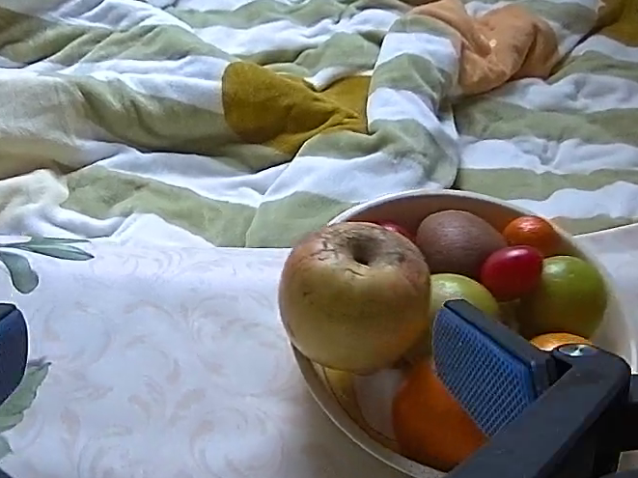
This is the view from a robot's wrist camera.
<question>The bowl @ x=338, y=392 doesn't move. Which direction in the frame, up or down, does the apple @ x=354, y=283 have to travel to reach it?
(1) up
(2) down</question>
<answer>(2)</answer>
<question>Suppose the fingers open to 4cm. Is the apple too wide to slip between them?
(1) No
(2) Yes</question>
<answer>(2)</answer>
